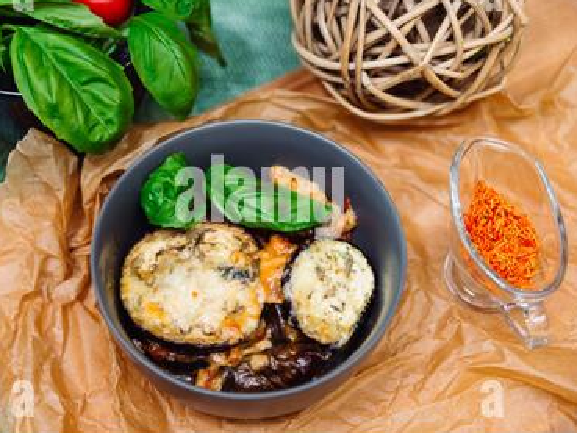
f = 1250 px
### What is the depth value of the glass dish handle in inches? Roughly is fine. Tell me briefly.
24 in from the camera.

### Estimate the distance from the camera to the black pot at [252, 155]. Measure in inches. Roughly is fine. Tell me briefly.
That's 25 in.

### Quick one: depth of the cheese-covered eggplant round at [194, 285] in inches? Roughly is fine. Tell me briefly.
Depth: 23 in.

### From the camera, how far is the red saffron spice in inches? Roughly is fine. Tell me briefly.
Roughly 25 in.

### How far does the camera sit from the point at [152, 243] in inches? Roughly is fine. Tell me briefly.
24 in or so.

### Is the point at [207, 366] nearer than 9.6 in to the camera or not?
Nope

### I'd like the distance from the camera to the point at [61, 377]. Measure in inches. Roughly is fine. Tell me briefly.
Around 24 in.

